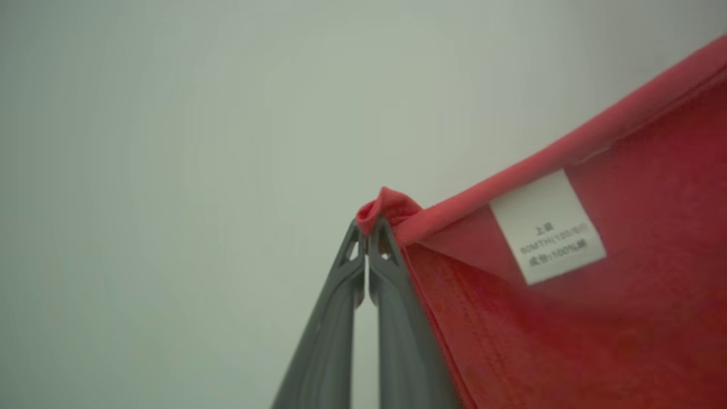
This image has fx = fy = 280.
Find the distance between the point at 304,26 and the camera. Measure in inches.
approximately 15.8 in

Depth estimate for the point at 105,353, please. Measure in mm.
approximately 373 mm

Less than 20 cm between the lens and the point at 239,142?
no

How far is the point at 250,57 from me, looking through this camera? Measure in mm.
approximately 392 mm

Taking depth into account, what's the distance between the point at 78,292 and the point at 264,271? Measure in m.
approximately 0.273 m

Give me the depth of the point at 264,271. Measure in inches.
approximately 15.4 in

